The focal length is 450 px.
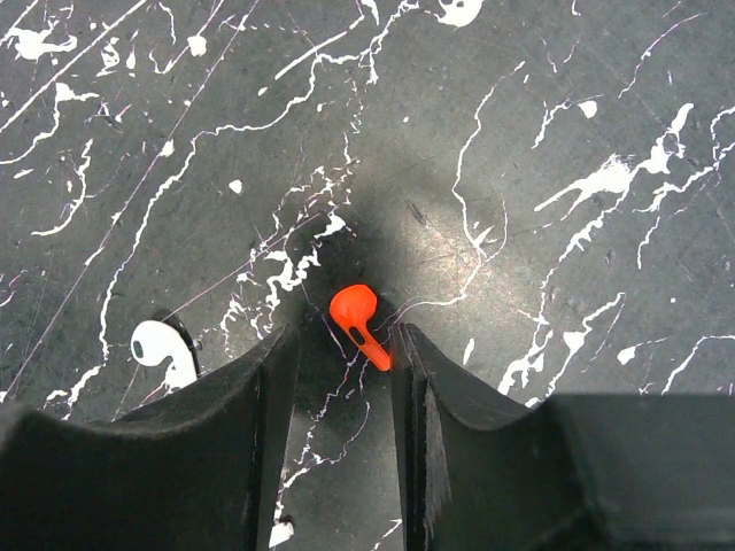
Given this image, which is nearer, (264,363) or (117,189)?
(264,363)

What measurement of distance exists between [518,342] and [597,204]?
0.057 m

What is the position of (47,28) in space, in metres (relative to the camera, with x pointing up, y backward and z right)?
(0.085, -0.151, -0.108)

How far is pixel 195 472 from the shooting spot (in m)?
0.054

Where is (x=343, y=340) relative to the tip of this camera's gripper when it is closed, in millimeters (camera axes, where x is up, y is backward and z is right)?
(-5, -16, -1)

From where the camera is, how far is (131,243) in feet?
0.526

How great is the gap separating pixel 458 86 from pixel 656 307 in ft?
0.353

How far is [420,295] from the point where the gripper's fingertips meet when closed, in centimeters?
3.3

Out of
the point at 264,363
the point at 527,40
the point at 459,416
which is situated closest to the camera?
the point at 459,416

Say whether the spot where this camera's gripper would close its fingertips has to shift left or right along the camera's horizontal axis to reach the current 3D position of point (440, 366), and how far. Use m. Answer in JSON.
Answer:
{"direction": "right", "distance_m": 0.024}

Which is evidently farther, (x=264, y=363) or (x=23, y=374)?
(x=23, y=374)

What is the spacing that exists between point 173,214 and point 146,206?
0.40 inches

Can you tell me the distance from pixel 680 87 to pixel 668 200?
0.039 metres

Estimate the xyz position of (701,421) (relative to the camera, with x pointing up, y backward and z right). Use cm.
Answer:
(-1.1, -3.4, 2.5)

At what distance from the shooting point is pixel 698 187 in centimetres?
16.0

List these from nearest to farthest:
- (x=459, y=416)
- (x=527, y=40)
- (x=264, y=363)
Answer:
(x=459, y=416), (x=264, y=363), (x=527, y=40)

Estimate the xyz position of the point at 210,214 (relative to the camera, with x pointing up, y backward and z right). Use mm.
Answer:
(23, -159, -56)

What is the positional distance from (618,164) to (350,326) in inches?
4.33

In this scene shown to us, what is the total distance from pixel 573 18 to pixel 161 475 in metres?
0.177

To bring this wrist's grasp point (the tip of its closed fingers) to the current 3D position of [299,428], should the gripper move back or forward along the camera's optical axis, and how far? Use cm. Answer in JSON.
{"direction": "forward", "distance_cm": 2.0}

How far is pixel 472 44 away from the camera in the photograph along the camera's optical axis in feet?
0.501

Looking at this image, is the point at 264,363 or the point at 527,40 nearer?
the point at 264,363

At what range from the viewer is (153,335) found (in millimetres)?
156

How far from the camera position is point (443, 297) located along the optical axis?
0.164 m

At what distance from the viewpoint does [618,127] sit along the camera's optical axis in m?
0.157

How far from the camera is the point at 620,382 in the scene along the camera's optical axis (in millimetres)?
168

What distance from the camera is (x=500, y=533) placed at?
52 mm
